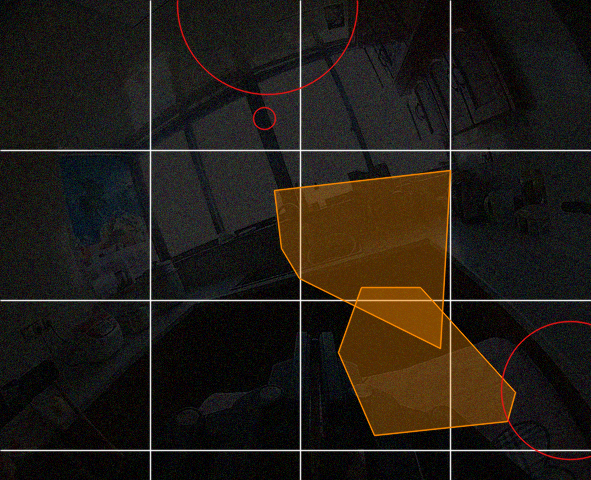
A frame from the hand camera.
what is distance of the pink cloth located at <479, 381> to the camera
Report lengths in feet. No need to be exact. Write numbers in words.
One foot.
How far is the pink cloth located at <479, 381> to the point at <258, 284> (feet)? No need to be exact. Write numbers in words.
Four feet.
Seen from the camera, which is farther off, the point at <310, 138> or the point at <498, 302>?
The point at <310, 138>.
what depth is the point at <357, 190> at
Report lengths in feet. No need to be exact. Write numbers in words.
Five feet.
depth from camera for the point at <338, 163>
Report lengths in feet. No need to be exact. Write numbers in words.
Six feet.
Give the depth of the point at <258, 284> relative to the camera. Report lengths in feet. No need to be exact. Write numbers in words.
Five feet.
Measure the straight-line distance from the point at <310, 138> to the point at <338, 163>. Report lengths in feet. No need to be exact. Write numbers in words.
One foot.
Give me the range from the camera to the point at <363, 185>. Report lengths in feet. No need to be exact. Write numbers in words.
Five feet.
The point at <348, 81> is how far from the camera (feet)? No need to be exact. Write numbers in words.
Six feet.
